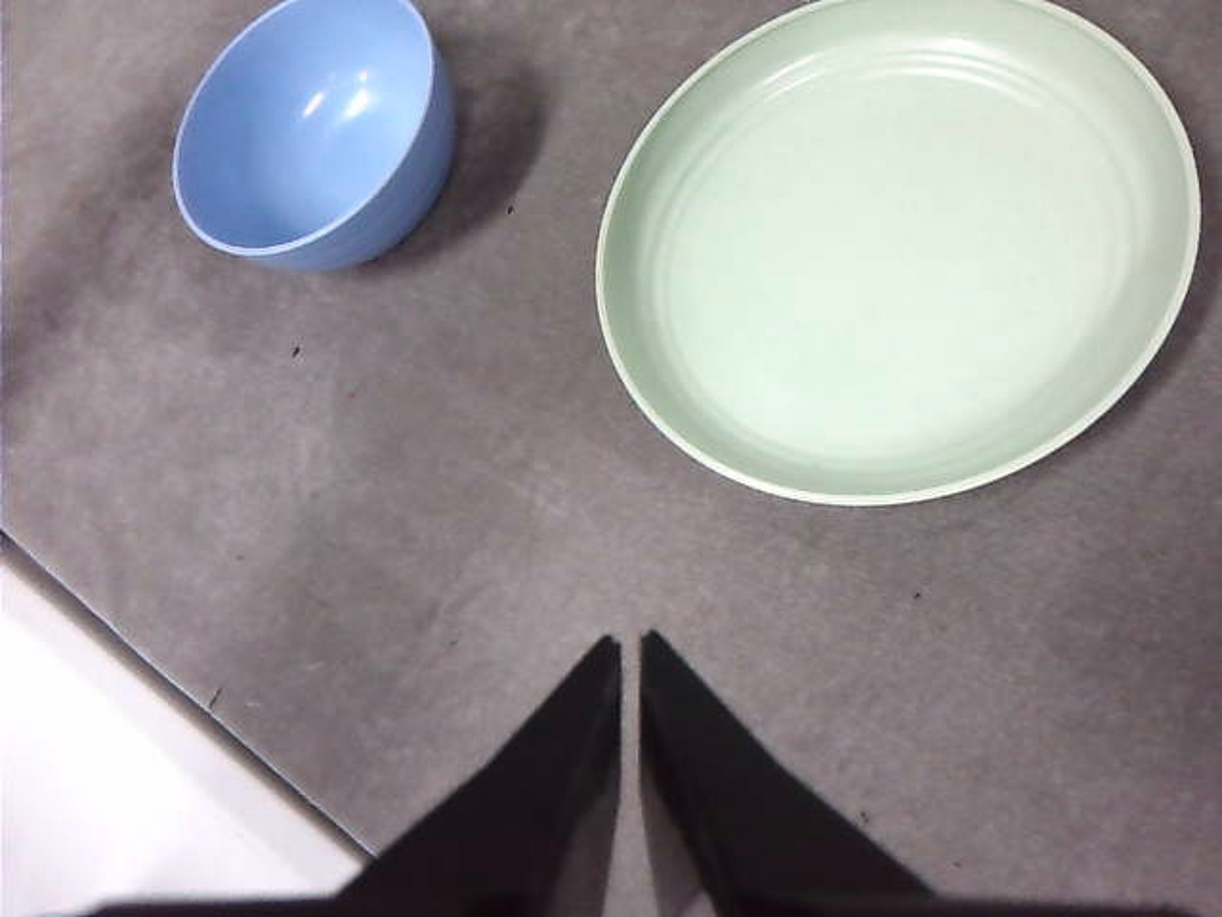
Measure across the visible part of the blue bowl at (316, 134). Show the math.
Real span ≈ 13.1 cm
Edges: (178, 134), (453, 134)
Apparent span = 453 − 178 = 275 px
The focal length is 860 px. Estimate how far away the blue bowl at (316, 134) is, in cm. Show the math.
Depth = focal length × real span / apparent span = 860 × 13.1 / 275 = 41.0 cm
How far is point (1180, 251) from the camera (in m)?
0.265
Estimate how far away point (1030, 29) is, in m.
0.311
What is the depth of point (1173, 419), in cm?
27.3
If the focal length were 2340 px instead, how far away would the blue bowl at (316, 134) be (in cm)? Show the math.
Depth = focal length × real span / apparent span = 2340 × 13.1 / 275 = 111.5 cm
